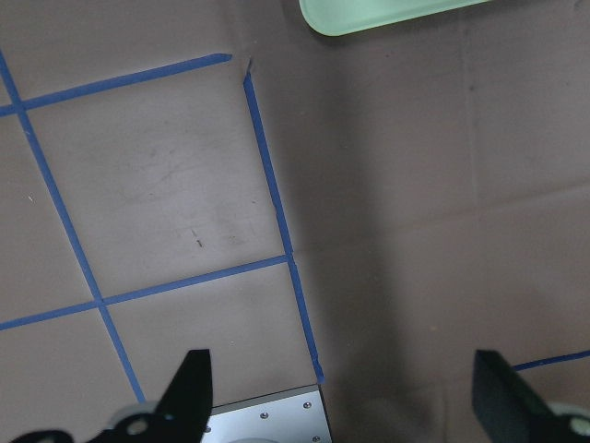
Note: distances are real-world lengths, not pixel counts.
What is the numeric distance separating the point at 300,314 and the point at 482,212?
0.854ft

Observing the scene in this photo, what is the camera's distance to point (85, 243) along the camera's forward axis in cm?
49.8

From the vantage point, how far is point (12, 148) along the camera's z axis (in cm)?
46.0

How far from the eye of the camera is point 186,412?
11.8 centimetres

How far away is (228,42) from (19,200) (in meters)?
0.29

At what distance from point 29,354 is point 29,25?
1.268ft

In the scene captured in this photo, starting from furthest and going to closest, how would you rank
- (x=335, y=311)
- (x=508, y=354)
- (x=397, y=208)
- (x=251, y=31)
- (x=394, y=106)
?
(x=508, y=354)
(x=335, y=311)
(x=397, y=208)
(x=394, y=106)
(x=251, y=31)

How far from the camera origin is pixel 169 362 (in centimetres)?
55.6

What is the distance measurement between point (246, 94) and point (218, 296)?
0.805ft

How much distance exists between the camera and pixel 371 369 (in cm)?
58.6

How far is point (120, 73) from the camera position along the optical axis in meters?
0.45

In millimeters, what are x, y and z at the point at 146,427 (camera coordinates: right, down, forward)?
(-36, 49, 102)

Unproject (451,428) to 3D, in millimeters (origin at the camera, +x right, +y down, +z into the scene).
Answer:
(227, 303, 629)

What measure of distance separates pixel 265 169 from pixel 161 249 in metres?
0.16

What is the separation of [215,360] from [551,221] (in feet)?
1.53

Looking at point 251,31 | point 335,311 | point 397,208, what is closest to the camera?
point 251,31

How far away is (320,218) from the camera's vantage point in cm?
51.4

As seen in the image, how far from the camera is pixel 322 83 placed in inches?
18.42

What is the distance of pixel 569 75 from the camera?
48.6 cm

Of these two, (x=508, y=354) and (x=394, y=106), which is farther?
(x=508, y=354)

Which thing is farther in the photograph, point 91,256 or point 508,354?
point 508,354

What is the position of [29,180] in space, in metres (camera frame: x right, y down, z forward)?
(-0.297, -0.047, 0.472)

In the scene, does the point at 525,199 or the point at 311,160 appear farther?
the point at 525,199
